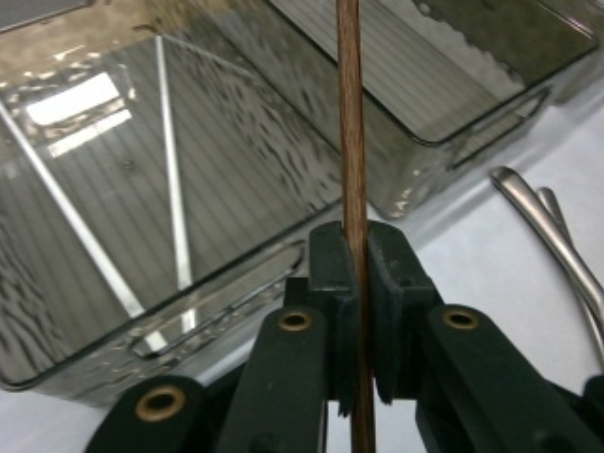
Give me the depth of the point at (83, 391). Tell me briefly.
The distance from the camera to the point at (83, 391) is 6.4 inches.
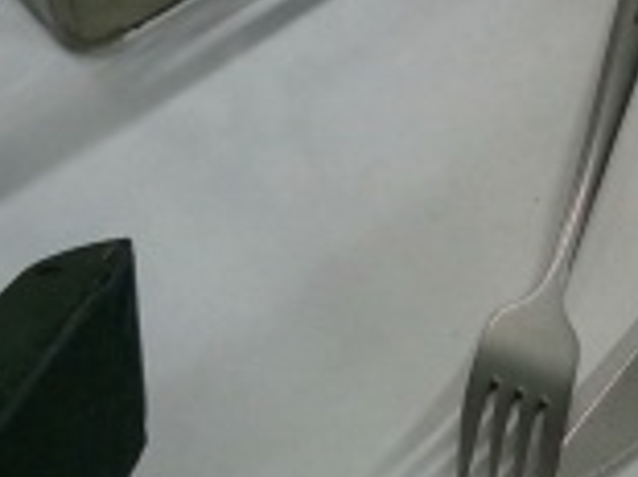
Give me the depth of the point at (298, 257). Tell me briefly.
The distance from the camera to the point at (298, 257) is 8.5 inches.
